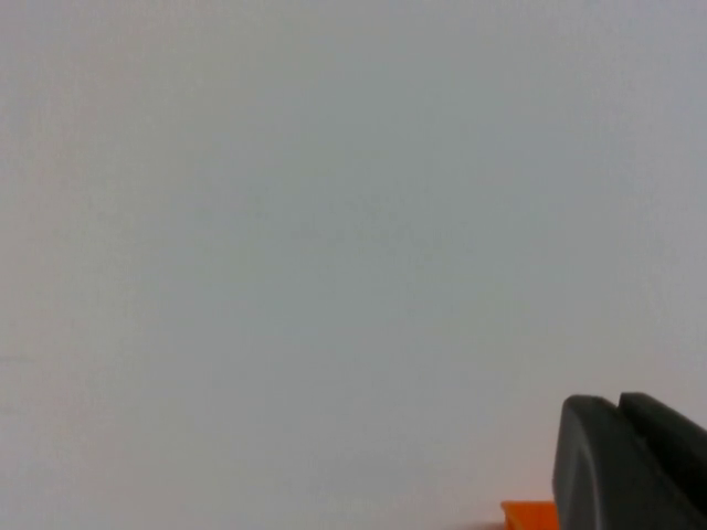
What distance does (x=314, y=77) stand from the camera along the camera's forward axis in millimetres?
522

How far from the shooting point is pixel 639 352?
0.575 meters

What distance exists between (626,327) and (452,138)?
22.0 centimetres

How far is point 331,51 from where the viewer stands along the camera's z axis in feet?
1.707

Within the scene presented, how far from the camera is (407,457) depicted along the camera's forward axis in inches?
22.71

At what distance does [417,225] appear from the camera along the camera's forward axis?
0.543 meters

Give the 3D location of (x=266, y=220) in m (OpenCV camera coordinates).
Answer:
(-0.066, -0.043, 0.533)

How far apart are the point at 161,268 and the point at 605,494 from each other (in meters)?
0.487

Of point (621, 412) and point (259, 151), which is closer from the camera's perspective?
point (621, 412)

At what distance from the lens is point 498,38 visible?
1.731ft

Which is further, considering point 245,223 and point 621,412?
point 245,223

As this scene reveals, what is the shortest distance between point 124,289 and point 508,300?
0.313m

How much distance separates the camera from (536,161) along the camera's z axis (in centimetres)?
54.3

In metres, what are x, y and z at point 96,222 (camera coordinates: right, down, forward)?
(-0.196, -0.040, 0.522)

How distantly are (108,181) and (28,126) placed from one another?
0.070 meters

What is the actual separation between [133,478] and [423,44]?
1.391 ft

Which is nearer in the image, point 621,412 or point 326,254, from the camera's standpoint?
point 621,412

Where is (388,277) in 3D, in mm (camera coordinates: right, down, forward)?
(32, 3, 548)

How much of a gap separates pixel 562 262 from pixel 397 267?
139mm

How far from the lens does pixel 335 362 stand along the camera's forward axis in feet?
1.825

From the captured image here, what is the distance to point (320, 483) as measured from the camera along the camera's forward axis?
574 mm
